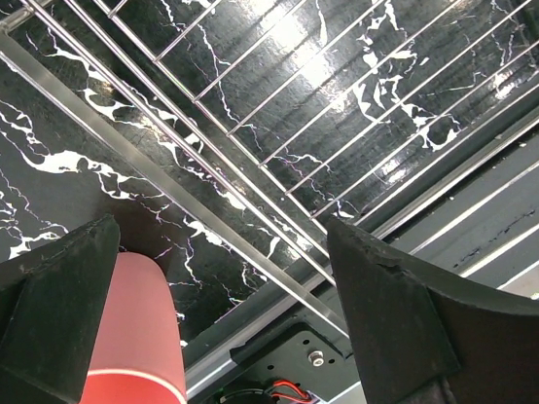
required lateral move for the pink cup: left
